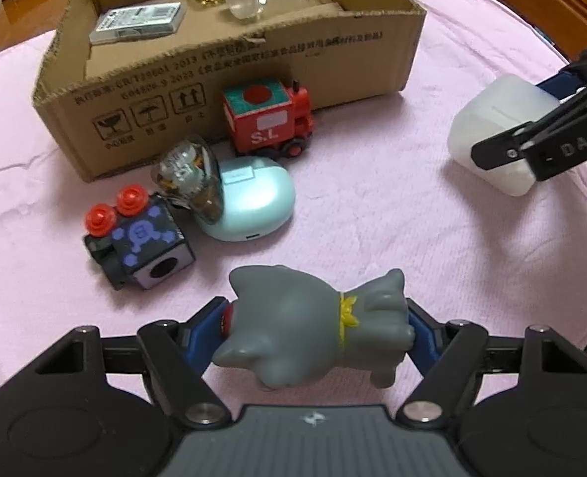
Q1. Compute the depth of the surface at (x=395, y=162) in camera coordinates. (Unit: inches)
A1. Approximately 9.5 in.

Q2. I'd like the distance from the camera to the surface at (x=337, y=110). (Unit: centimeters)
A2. It's roughly 26.1 cm from the lens.

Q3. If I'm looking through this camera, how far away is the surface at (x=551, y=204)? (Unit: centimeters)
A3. 22.9 cm or so.

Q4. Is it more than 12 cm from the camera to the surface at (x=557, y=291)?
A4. yes

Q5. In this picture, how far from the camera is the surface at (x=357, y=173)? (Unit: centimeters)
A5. The surface at (x=357, y=173) sits about 23.5 cm away.

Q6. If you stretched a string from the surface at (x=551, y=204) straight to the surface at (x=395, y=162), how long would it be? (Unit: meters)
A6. Looks like 0.128 m.

